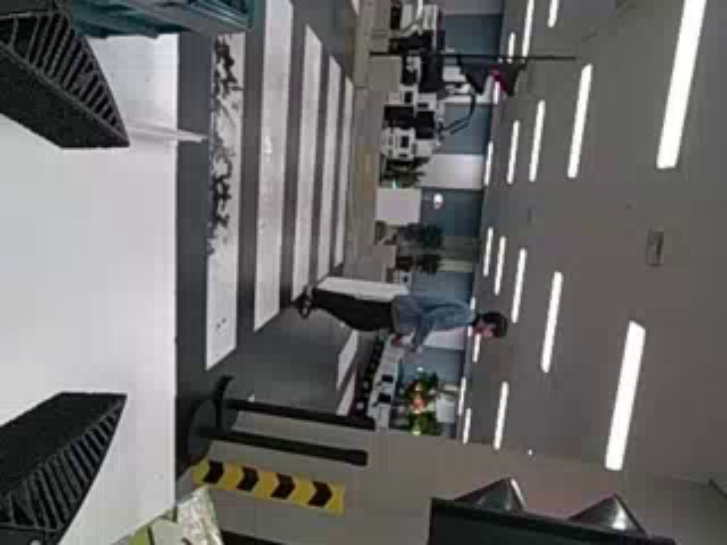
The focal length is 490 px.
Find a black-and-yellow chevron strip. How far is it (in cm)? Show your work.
Pixel: (269, 484)
Edges: (194, 471), (343, 500)
Apparent size = √((343 − 194)² + (500 − 471)²) = 152 px
True size ≈ 77.4 cm
Depth = focal length × true size / apparent size = 490 × 77.4 / 152 = 249.5 cm
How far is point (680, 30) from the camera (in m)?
3.533
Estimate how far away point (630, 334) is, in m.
3.726
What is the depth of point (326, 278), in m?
5.502
